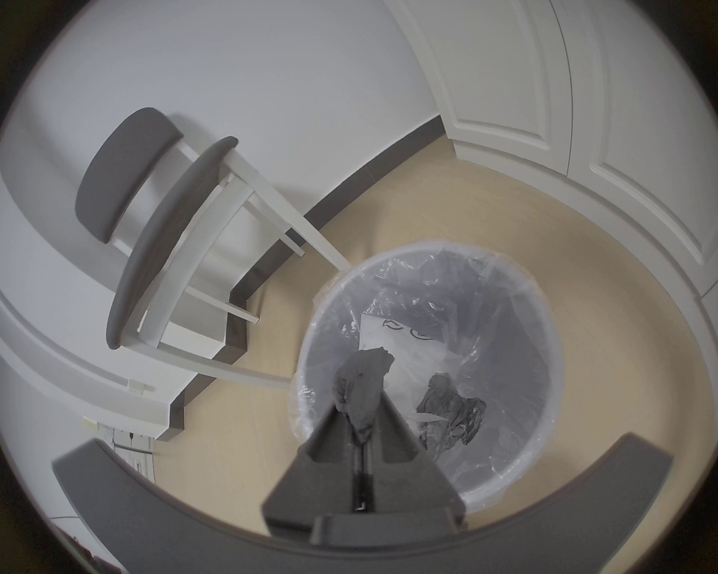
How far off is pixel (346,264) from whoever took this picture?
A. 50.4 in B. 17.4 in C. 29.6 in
B
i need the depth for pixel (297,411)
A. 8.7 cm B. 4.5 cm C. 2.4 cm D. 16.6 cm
D
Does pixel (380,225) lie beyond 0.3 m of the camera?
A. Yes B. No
A
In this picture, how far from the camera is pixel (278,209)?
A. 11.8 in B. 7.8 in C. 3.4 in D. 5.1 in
A
